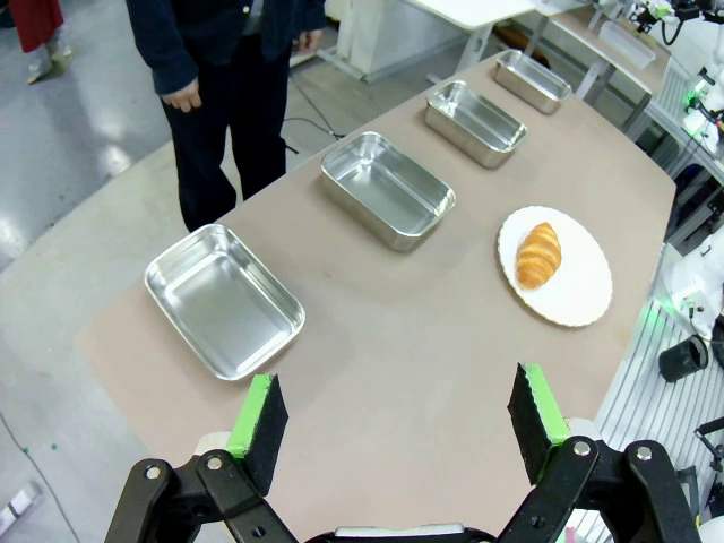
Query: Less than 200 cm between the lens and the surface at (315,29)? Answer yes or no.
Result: Yes.
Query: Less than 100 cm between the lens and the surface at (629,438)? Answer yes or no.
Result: Yes.
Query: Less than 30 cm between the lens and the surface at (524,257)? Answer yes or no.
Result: No.
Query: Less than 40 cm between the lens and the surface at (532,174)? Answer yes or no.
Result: No.
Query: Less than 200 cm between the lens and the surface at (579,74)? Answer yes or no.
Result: No.
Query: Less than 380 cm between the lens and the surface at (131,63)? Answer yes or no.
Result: Yes.
